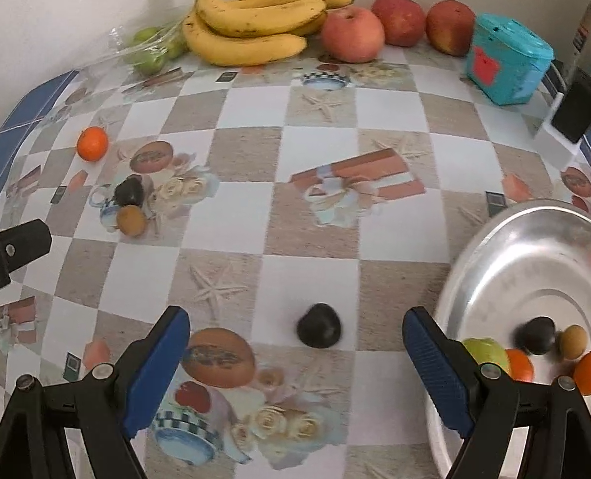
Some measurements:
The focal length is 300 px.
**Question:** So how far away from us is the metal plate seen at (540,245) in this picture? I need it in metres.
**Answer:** around 0.178 metres

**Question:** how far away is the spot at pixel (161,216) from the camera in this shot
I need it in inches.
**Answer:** around 9.2 inches

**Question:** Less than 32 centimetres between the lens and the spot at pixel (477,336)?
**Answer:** yes

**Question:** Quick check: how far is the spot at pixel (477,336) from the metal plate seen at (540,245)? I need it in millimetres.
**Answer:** around 94 millimetres

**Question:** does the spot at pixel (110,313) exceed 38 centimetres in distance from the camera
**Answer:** no

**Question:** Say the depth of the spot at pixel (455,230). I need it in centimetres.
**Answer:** around 20.0 centimetres

